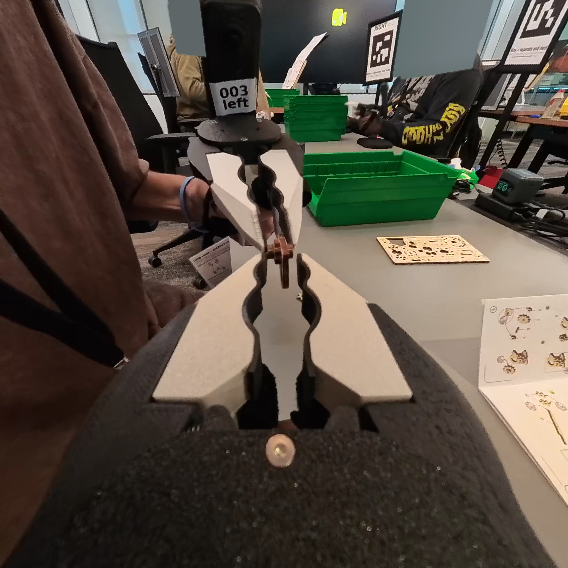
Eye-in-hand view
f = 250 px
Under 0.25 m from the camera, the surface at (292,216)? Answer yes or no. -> Yes.
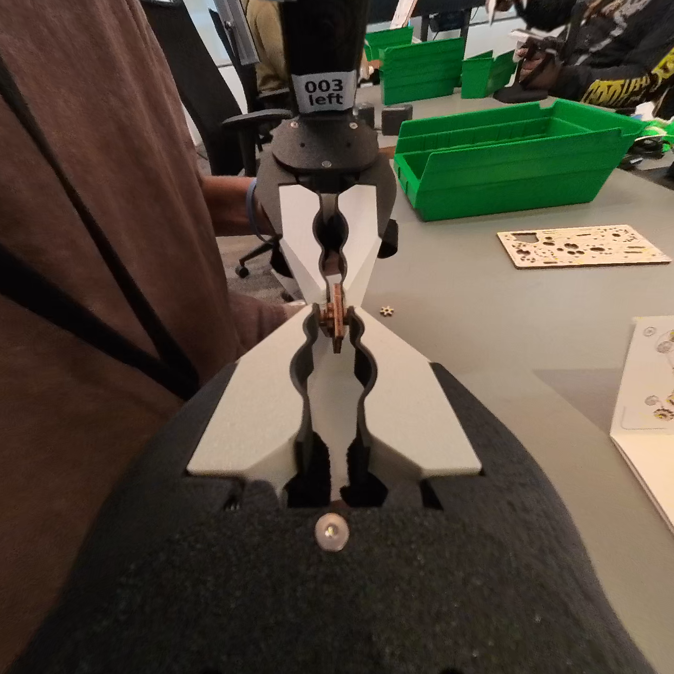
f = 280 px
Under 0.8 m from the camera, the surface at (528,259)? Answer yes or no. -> Yes.
